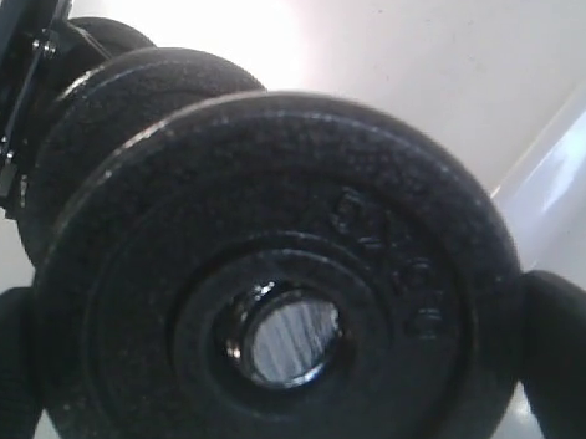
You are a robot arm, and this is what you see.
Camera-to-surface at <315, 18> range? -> 0.32 m
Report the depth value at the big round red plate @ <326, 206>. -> I don't see any big round red plate in this image.
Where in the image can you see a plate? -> <163, 310>
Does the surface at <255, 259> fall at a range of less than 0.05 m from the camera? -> no
